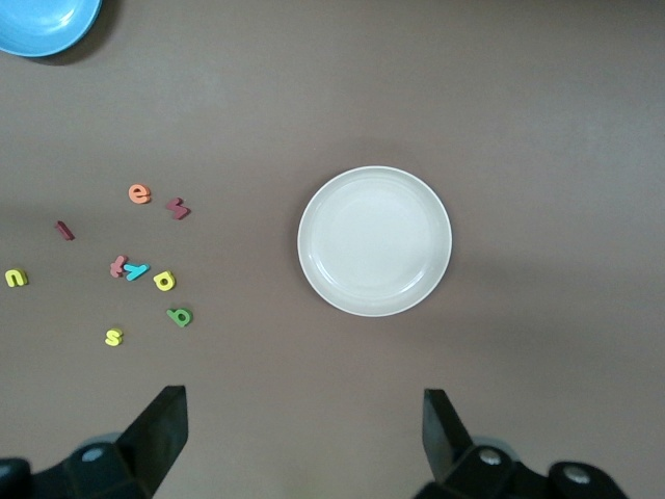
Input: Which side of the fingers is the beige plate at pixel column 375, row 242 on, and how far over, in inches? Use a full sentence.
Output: Compared with the fingertips, the beige plate at pixel column 375, row 242 sits off to the side by 2.7 inches to the right.
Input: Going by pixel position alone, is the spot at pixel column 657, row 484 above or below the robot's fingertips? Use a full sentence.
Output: The spot at pixel column 657, row 484 appears below the robot's fingertips in the photo.
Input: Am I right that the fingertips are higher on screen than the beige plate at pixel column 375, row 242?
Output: No.
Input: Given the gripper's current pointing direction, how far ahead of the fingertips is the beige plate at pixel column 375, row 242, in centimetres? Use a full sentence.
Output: In the gripper's forward direction, the gap from the tips to the beige plate at pixel column 375, row 242 measures 38.2 centimetres.
